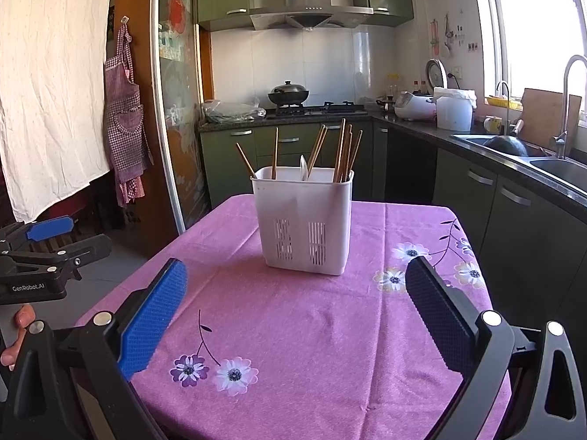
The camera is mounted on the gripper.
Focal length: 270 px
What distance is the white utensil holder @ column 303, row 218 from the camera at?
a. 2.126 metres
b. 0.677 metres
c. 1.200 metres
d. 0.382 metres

d. 0.382 metres

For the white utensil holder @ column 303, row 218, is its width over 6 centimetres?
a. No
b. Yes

b. Yes

